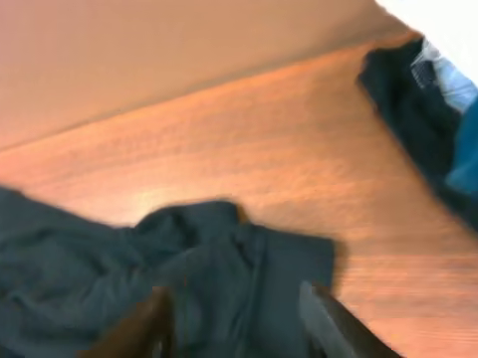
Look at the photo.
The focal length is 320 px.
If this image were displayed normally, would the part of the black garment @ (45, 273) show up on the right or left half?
Left
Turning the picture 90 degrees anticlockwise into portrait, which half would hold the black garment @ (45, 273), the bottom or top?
Bottom
